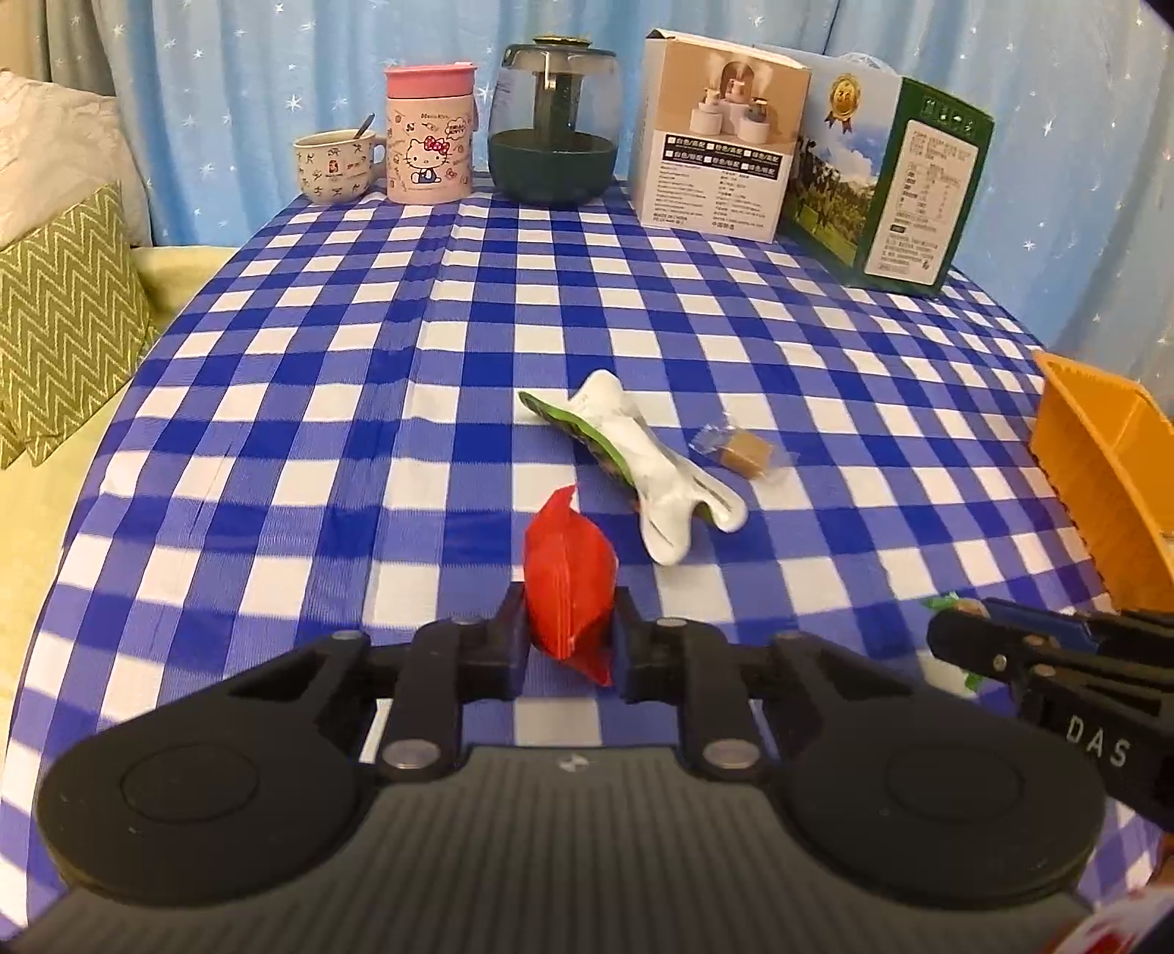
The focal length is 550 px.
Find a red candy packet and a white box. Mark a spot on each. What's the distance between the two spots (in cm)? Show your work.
Red candy packet: pixel (569, 579), depth ~ 12.8 cm
White box: pixel (715, 175), depth ~ 42.9 cm
Gap across the image ~ 31.3 cm
Depth gap = 42.9 - 12.8 = 30.1 cm
Total distance = sqrt(gap across the image**2 + depth gap**2) = sqrt(31.3**2 + 30.1**2) = 43.4 cm
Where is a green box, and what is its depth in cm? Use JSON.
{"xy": [891, 187], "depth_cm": 35.5}
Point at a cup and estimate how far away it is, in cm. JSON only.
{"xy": [334, 166], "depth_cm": 43.6}
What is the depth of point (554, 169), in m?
0.447
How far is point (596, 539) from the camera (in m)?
0.139
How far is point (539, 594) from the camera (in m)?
0.131
